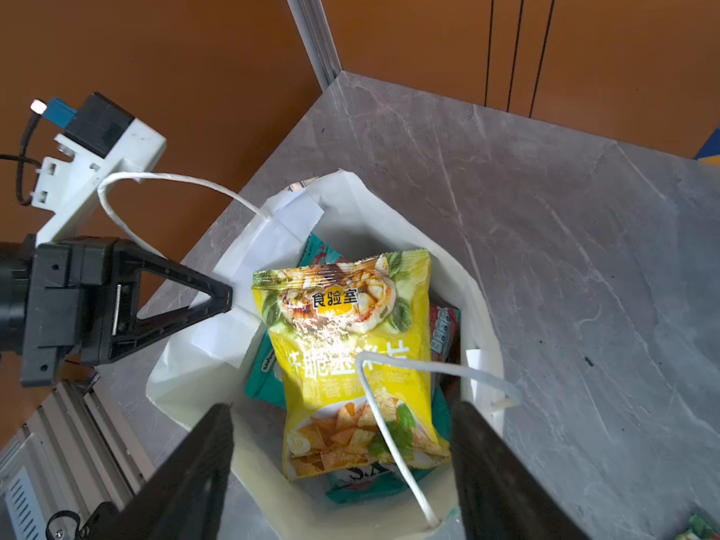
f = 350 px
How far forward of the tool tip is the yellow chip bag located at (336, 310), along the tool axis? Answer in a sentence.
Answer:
The yellow chip bag located at (336, 310) lies ahead of the gripper tips, along the gripper axis, by 4.8 in.
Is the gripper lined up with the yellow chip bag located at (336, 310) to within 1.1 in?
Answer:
no
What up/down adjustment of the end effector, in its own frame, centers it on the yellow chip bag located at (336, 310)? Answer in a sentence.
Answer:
The gripper's vertical error to the yellow chip bag located at (336, 310), expressed in its own frame, is 2.6 in down.
